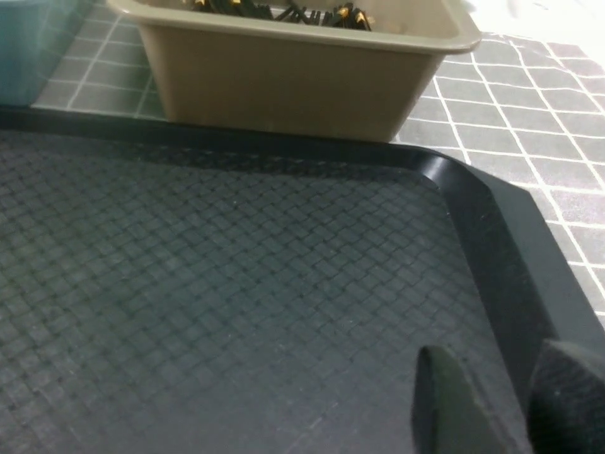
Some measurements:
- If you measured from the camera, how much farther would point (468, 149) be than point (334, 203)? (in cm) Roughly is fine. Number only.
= 8
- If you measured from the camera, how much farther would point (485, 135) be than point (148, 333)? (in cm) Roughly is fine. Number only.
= 19
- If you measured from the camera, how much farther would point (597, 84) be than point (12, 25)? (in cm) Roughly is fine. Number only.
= 20
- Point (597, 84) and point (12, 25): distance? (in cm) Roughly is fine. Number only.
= 48
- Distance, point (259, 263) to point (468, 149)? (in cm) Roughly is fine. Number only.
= 21
